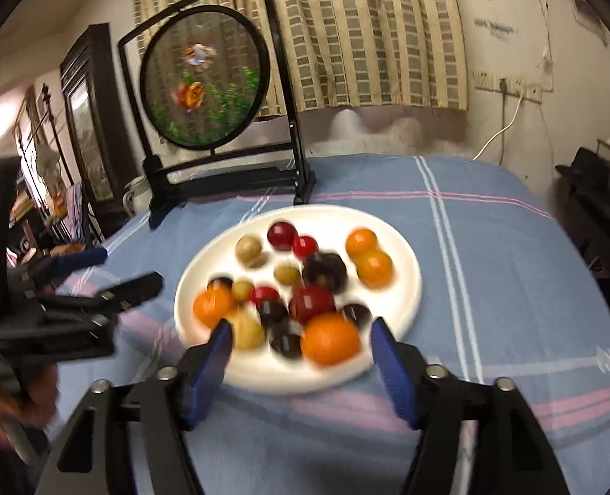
Out of the point at (148, 368) and the point at (429, 187), closest to the camera is the point at (148, 368).
The camera is separated from the blue cloth seen at (493, 277) by 219 mm.
The small green fruit seen at (287, 273) sits 265 mm from the camera.
